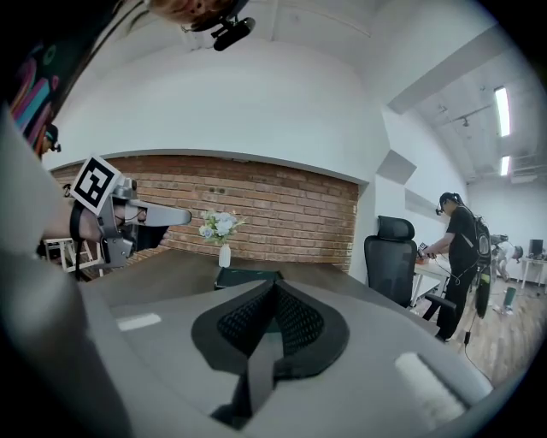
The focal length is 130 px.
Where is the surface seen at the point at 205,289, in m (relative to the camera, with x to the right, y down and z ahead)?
(-0.263, 0.272, 0.412)

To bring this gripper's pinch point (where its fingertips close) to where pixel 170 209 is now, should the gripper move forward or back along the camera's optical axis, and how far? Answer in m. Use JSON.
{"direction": "forward", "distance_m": 0.058}

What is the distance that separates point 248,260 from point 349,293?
60.9cm

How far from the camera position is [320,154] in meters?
0.77

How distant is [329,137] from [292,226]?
681 mm

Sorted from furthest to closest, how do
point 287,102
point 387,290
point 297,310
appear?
point 287,102 > point 387,290 > point 297,310

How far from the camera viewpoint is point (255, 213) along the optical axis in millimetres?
847

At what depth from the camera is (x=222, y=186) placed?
2.674ft

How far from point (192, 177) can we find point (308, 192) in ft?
2.71

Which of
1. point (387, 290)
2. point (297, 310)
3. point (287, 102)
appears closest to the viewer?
point (297, 310)

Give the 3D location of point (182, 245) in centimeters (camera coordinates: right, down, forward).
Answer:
(-64.3, 19.4, 76.8)

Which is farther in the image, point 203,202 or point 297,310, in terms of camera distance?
point 203,202

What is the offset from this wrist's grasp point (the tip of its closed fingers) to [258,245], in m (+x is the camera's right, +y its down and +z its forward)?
(-0.108, 0.136, 0.742)

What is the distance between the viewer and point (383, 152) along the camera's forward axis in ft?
2.25

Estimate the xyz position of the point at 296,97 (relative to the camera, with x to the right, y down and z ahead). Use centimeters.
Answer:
(15.1, -88.2, 74.1)

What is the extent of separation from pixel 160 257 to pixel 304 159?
41.07 inches

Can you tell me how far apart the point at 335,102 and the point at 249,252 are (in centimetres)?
135.4

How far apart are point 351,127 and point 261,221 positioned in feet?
3.34

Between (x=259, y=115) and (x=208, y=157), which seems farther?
(x=208, y=157)

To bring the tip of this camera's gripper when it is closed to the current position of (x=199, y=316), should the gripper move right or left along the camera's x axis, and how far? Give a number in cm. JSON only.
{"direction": "left", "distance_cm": 2.8}

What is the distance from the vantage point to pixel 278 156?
73.0cm

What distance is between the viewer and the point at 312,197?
0.91 meters

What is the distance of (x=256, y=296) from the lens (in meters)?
0.07

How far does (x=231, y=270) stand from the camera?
0.48 metres

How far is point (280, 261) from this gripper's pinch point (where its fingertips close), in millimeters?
805

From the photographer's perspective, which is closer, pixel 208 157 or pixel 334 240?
pixel 208 157

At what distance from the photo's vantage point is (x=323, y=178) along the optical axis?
0.92 m
